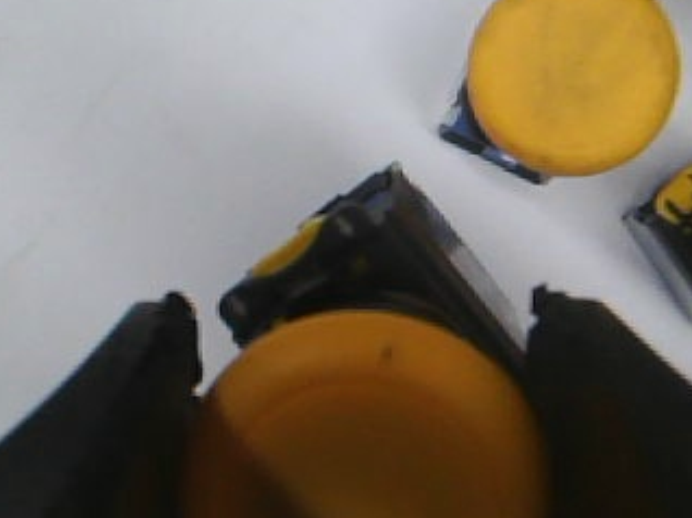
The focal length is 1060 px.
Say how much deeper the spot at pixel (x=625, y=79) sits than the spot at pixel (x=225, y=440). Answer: 8 cm
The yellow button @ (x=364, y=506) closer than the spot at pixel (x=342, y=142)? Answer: yep
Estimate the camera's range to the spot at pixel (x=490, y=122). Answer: 19 cm
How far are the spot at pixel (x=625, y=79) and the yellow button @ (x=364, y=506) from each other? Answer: 11 cm
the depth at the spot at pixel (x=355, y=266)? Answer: 14 cm
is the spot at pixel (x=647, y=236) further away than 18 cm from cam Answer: yep
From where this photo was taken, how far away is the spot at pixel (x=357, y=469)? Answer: 11 cm
